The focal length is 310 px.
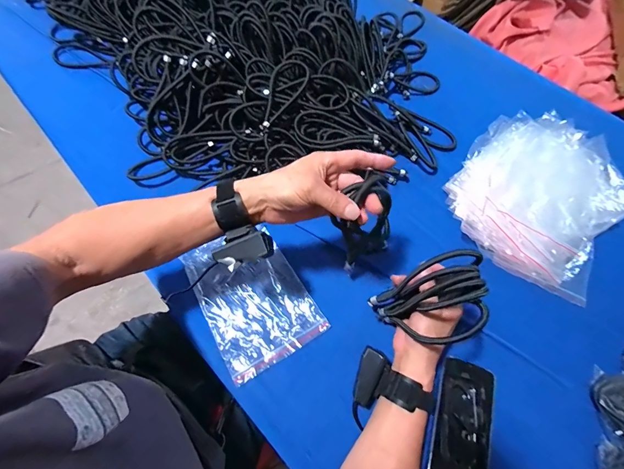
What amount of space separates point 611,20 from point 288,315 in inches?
66.97

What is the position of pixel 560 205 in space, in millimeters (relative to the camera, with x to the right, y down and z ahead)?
(446, -52, 562)

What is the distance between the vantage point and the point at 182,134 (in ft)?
1.971

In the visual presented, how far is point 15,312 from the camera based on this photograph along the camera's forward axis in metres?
0.251

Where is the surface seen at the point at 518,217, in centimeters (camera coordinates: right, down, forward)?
(34.9, -2.8, 53.0)

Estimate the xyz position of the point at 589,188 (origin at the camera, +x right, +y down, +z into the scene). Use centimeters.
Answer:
(50.6, -8.3, 57.4)

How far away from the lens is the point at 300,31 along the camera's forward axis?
605 mm

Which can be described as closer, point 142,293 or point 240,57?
point 240,57

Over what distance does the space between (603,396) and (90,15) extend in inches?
47.09

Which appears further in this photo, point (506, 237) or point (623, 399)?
point (506, 237)

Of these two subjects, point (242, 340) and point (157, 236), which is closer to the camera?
point (157, 236)

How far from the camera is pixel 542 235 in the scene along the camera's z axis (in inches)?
20.69

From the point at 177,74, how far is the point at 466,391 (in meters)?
0.694

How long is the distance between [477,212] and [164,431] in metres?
0.570

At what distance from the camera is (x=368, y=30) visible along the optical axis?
732 millimetres

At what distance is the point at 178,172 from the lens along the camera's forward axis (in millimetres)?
592

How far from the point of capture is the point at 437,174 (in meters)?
0.637

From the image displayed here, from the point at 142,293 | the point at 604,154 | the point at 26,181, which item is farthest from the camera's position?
the point at 26,181

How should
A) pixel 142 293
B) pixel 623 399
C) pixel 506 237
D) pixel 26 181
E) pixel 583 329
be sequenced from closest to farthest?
pixel 623 399 < pixel 506 237 < pixel 583 329 < pixel 142 293 < pixel 26 181

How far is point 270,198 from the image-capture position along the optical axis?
351mm

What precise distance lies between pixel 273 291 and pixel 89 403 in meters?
0.277

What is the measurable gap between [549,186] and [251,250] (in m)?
0.559

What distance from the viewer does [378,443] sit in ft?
1.219
